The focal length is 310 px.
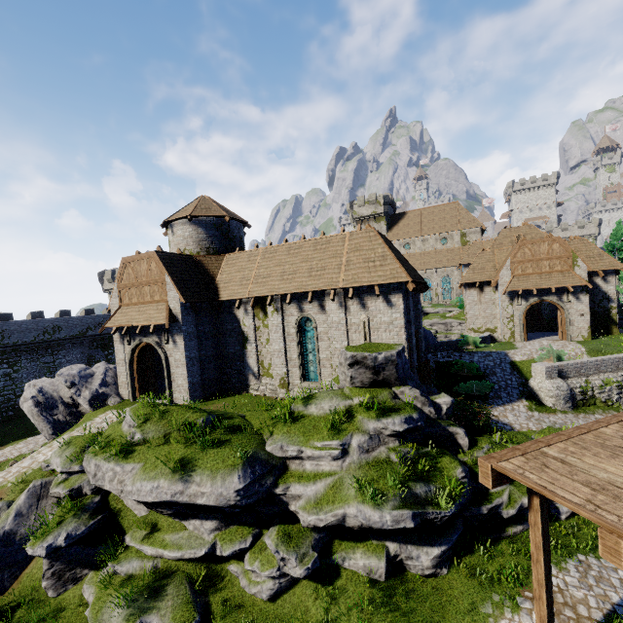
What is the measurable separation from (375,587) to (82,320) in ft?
141

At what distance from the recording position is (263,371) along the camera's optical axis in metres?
19.2

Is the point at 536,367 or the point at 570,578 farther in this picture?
the point at 536,367

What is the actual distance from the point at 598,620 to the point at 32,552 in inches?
674

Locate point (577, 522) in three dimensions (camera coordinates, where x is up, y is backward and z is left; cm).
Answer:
(-826, -1221, -1044)

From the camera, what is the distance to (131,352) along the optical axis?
19.6m

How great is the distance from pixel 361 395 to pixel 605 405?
18.7 meters

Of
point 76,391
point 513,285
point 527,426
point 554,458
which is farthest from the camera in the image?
point 513,285

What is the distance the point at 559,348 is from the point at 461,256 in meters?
27.5

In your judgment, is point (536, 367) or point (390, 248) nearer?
point (390, 248)

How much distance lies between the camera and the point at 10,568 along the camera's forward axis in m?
11.1

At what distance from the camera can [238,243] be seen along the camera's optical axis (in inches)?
922

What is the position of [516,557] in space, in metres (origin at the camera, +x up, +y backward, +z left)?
(-8.38, -10.62, -6.98)

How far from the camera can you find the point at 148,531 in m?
11.3

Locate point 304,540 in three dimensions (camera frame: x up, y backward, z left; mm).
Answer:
(-7319, -9945, 233)

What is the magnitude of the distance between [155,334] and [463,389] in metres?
19.8

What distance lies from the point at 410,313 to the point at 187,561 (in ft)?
44.3

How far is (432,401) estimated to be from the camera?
1366 centimetres

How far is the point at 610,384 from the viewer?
20125 millimetres

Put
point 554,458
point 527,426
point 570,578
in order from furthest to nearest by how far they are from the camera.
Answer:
1. point 527,426
2. point 570,578
3. point 554,458

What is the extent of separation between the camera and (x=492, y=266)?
32.1 metres

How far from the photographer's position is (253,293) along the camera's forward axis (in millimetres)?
18672
